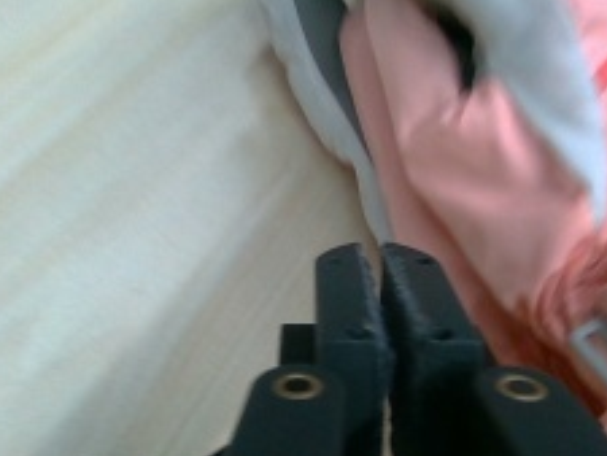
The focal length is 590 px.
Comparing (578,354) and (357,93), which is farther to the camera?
(357,93)

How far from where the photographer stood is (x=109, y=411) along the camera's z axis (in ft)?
0.49

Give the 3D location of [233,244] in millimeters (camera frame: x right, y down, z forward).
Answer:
(-21, 5, 173)

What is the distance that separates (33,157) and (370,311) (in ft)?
0.42

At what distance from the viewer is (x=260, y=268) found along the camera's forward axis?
172 mm

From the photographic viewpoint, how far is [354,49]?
0.18 meters

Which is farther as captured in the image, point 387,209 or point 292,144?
point 292,144

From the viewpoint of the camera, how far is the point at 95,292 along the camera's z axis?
161 mm

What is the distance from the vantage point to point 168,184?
0.18 metres

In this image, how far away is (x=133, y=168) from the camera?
7.04 inches

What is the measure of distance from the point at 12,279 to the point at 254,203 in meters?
0.07

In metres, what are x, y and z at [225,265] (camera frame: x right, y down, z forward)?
(-0.023, 0.011, 0.170)

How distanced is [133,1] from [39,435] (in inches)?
5.66

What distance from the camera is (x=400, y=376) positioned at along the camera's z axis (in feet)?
0.27

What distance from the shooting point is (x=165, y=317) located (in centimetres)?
16.1

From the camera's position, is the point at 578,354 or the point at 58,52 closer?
the point at 578,354

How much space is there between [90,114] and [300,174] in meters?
0.07

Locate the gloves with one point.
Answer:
(586, 203)
